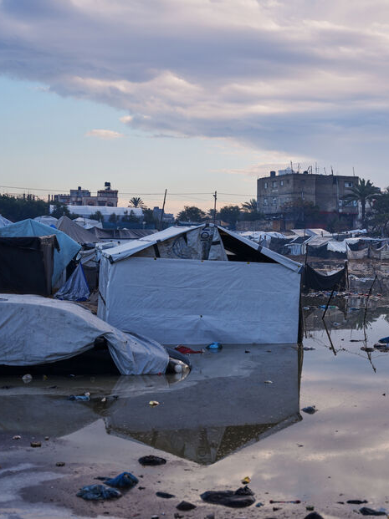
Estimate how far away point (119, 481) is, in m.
8.56
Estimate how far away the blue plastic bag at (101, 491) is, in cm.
673.0
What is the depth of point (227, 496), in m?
6.58
